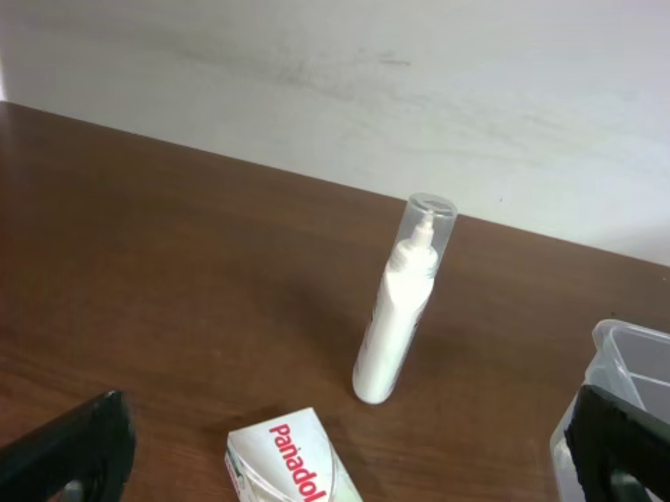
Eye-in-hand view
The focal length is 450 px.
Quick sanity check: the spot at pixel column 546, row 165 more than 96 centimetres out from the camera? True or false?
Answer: False.
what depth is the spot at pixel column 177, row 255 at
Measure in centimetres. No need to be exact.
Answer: 42 centimetres.
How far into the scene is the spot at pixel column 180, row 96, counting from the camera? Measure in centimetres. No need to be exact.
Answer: 62 centimetres.
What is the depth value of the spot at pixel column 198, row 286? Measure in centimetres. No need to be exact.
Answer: 39 centimetres.
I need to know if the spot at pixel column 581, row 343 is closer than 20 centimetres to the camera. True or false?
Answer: False.
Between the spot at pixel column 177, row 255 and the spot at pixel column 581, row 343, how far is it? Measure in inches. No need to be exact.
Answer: 15 inches.
